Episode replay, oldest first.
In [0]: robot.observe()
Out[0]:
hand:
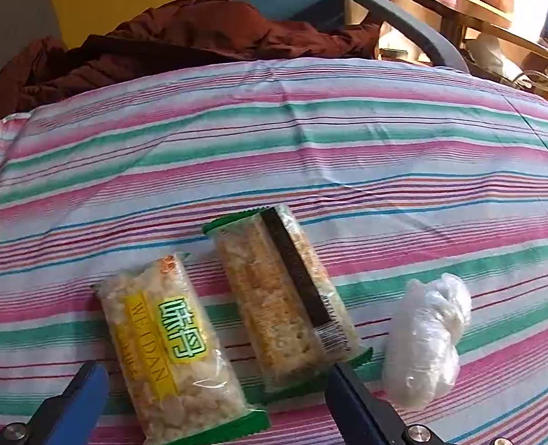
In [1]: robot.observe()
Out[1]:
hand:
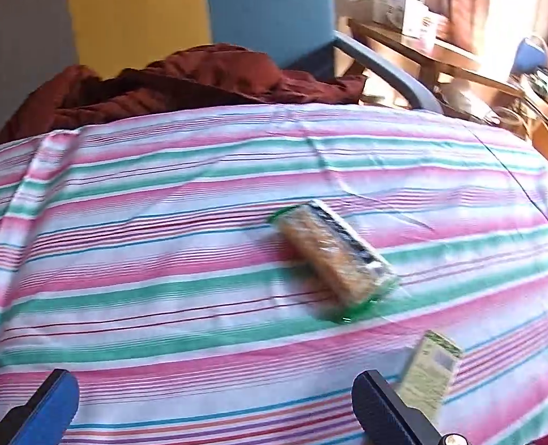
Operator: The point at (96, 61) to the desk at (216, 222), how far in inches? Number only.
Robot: 31.7
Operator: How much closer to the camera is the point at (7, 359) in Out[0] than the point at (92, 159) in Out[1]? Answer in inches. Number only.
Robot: 7.8
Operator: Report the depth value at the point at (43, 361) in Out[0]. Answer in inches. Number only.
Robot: 5.7
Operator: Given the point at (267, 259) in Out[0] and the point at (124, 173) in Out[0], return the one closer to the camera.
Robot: point at (267, 259) in Out[0]
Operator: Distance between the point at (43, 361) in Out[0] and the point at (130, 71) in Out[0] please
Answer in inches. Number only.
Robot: 16.0
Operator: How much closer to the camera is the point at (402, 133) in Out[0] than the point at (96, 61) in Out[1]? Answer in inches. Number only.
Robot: 19.2
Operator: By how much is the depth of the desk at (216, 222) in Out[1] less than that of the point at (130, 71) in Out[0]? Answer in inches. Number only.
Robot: 5.0
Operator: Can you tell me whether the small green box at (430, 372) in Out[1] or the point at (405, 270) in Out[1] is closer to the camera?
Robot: small green box at (430, 372) in Out[1]
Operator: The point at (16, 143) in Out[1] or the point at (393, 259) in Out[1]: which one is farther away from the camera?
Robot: point at (16, 143) in Out[1]
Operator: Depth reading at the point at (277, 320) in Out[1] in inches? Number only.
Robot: 8.6
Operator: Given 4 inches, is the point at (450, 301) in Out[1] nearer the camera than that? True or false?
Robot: False.
